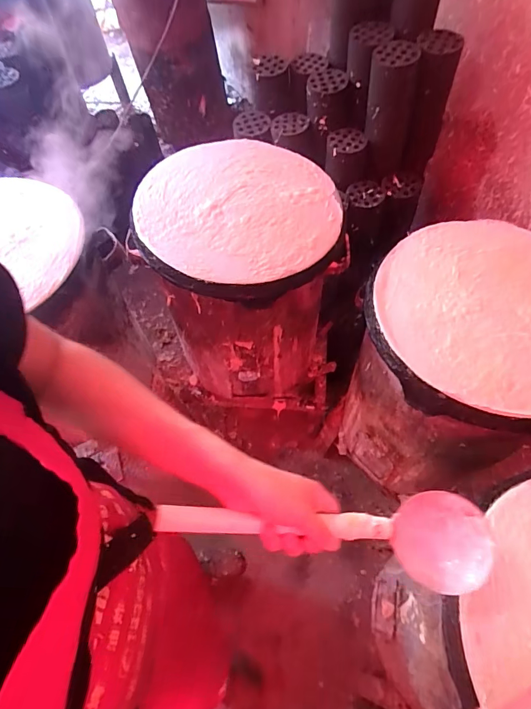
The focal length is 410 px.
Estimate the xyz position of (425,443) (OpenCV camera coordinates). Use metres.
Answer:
(0.285, 0.158, 0.728)

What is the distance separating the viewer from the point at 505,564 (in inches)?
18.53

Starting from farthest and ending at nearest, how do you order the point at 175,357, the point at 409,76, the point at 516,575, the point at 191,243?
the point at 175,357 → the point at 409,76 → the point at 191,243 → the point at 516,575

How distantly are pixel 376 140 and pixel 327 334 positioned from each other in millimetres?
506

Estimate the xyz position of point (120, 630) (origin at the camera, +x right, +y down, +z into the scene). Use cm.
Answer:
(-13.1, 25.0, 37.3)

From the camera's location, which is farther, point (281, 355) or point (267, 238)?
point (281, 355)

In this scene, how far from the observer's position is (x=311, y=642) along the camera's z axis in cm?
115.5

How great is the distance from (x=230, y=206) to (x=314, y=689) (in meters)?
1.212

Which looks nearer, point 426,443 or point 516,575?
point 516,575

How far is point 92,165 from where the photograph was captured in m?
0.713

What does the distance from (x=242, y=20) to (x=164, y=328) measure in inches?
49.83

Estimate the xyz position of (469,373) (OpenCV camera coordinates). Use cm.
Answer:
(29.3, 2.8, 58.8)

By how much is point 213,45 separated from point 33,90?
36.81 inches

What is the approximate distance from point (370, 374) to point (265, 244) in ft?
0.976

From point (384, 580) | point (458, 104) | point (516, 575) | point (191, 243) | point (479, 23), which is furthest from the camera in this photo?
point (458, 104)

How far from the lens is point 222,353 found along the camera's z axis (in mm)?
899

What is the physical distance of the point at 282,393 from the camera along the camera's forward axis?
3.486 ft

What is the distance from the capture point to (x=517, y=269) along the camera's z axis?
26.78 inches

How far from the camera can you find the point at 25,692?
212mm

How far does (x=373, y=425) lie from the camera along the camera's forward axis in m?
0.825

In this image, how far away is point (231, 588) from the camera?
115.1cm

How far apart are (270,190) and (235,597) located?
1.054m

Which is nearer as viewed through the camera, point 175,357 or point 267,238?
point 267,238
